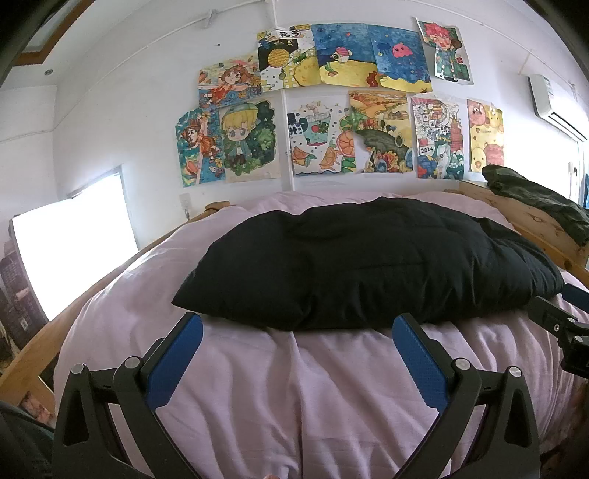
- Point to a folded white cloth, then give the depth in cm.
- No folded white cloth in view, so I can't say.
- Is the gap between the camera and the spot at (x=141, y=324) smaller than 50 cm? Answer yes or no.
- Yes
